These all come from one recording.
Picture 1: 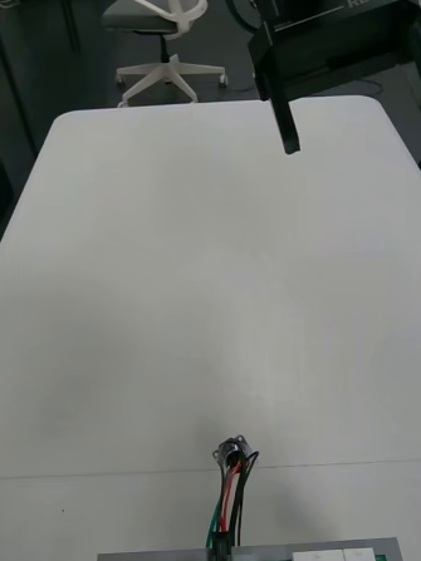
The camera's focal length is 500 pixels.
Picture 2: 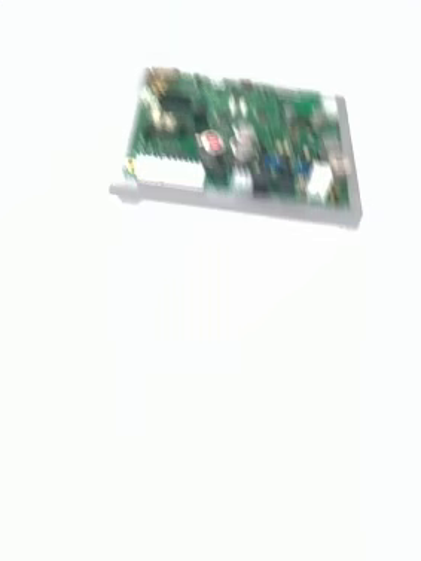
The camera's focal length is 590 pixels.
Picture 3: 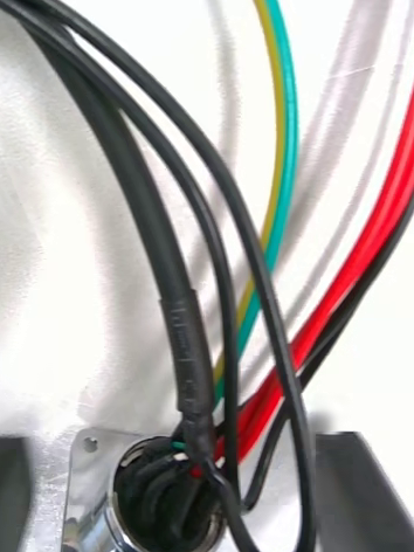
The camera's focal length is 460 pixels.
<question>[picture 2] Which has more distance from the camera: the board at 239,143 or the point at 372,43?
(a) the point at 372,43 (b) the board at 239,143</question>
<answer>(a)</answer>
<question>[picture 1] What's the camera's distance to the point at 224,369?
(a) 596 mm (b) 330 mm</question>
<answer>(a)</answer>
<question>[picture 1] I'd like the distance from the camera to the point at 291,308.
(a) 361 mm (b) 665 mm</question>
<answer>(b)</answer>
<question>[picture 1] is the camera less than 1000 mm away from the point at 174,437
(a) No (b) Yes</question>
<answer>(b)</answer>
